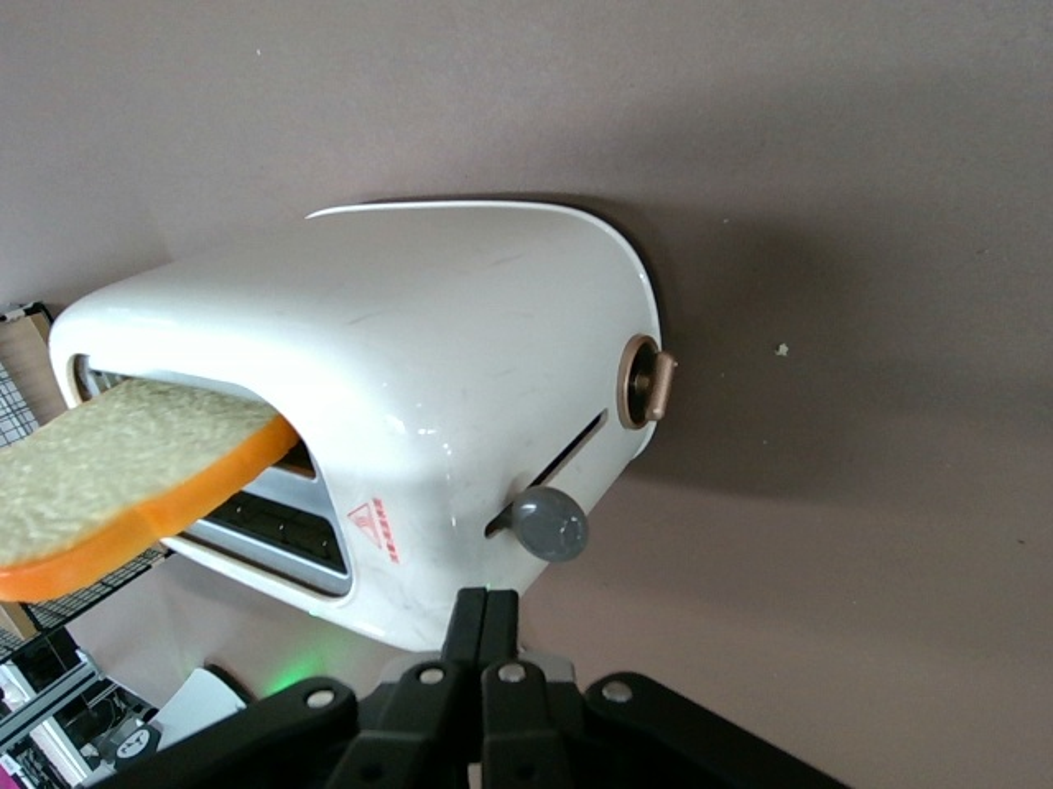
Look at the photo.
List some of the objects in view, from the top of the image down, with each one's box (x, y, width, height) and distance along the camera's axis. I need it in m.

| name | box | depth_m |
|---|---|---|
| white toaster | [51, 202, 620, 447] | 0.180 |
| toy bread slice | [0, 380, 298, 222] | 0.204 |

